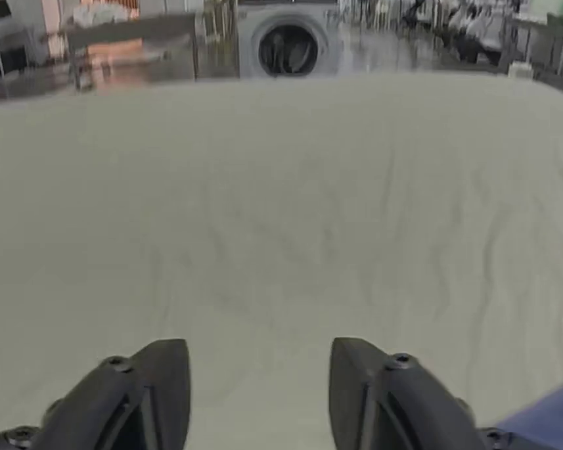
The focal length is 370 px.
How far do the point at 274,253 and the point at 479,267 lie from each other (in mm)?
226

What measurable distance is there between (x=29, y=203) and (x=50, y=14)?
6761 mm

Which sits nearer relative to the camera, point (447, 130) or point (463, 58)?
point (447, 130)

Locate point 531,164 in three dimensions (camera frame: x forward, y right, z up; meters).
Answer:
(0.565, 0.448, 0.094)

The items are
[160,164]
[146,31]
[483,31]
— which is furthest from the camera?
[483,31]

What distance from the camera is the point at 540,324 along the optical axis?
0.301 meters

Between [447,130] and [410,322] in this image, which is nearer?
[410,322]

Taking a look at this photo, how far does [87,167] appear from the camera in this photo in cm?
56.4

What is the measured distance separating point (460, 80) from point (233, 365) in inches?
44.82

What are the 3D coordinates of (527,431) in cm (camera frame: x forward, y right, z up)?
(21.9, 18.7, -16.2)

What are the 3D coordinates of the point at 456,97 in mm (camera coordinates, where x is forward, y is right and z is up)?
(884, 471, 326)

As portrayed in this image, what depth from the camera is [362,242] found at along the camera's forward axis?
41.2cm

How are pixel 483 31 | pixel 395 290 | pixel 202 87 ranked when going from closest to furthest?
pixel 395 290, pixel 202 87, pixel 483 31

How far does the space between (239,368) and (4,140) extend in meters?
0.766

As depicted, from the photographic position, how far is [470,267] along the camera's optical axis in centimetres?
37.4

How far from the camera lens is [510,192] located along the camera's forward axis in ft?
1.617

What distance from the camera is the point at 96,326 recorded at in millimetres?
303

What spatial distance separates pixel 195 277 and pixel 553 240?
0.436 metres

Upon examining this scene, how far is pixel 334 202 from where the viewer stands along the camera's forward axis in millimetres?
481

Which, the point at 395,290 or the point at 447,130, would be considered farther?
the point at 447,130

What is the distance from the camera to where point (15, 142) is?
659mm

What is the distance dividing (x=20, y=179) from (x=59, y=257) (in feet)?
0.860

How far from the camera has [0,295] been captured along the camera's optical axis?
0.316 meters
